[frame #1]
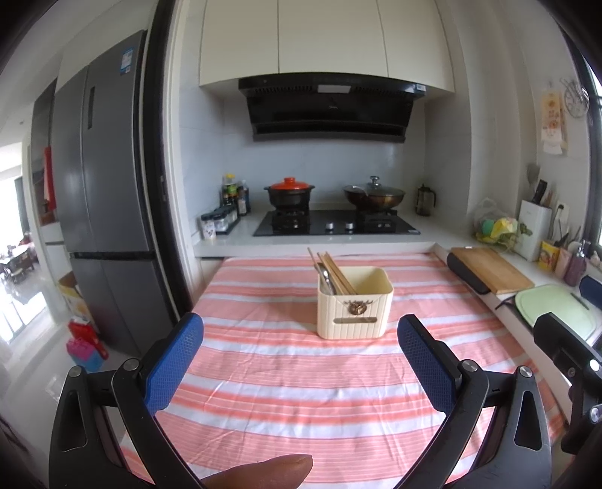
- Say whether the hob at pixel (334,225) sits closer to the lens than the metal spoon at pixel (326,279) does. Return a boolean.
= False
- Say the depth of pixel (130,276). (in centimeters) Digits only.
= 92.3
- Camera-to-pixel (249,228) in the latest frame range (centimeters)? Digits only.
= 109.4
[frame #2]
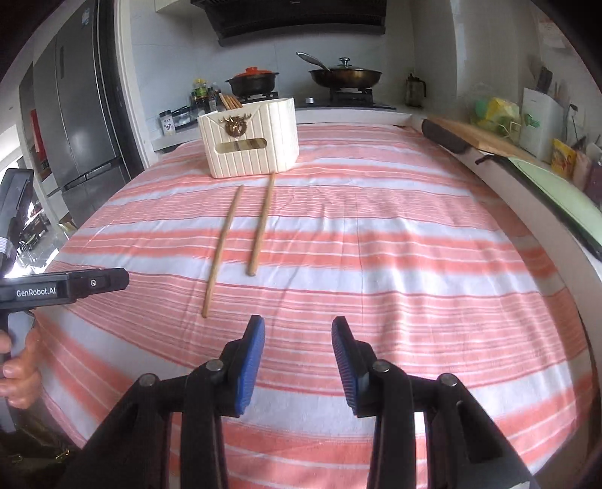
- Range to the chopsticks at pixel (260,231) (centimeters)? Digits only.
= 25.0
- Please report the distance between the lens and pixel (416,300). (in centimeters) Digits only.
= 16.7
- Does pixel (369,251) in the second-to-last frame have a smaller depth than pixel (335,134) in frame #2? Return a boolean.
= False
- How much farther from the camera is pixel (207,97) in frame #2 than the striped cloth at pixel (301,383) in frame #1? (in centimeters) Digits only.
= 60.3
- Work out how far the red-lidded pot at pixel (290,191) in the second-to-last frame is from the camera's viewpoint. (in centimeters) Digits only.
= 105.8
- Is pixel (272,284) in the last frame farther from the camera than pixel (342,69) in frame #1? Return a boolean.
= False
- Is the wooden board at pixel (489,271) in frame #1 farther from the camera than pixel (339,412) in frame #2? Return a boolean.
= True
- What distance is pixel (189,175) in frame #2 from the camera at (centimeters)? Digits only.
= 42.8
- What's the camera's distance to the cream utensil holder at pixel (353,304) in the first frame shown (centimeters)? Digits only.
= 45.7
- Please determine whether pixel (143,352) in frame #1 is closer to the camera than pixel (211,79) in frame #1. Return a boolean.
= False
